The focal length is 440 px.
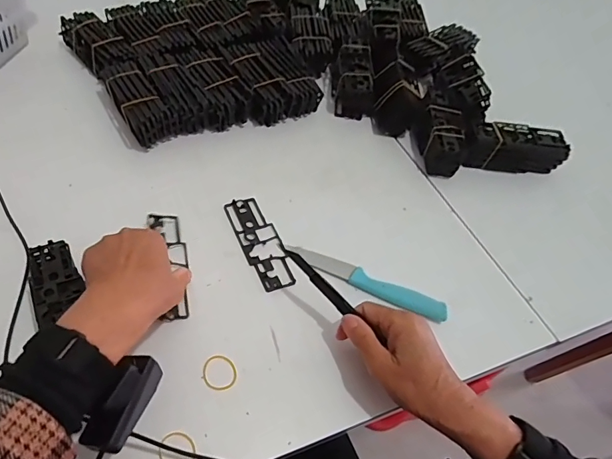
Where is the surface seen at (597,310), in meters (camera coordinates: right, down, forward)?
(0.725, 0.211, 1.257)

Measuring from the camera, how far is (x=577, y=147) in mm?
1734

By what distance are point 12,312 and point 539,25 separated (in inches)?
64.35

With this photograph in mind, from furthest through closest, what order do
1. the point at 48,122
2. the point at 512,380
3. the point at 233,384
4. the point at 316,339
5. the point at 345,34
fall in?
1. the point at 512,380
2. the point at 345,34
3. the point at 48,122
4. the point at 316,339
5. the point at 233,384

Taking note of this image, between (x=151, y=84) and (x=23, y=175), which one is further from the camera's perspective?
(x=151, y=84)

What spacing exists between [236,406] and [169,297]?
0.115 meters

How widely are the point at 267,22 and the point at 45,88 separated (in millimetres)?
337

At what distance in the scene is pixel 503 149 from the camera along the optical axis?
2.049 feet

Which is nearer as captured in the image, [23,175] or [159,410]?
[159,410]

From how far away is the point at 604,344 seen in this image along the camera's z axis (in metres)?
1.226

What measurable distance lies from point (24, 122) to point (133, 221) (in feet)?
0.793

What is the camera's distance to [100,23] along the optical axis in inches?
24.17

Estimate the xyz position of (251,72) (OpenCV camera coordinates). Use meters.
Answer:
(-0.076, -0.210, 0.604)

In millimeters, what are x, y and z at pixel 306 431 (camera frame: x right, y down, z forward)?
(-1, 177, 383)

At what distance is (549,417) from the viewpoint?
1.324 m

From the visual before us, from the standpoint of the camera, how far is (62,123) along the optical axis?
21.48 inches

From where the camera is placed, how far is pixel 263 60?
622 mm

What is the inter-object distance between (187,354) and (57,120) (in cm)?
37.1

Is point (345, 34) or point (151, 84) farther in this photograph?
point (345, 34)

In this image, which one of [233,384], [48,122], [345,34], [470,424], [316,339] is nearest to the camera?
[470,424]

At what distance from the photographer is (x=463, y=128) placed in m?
0.627

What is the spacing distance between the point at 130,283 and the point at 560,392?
1.366 m

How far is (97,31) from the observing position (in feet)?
1.958
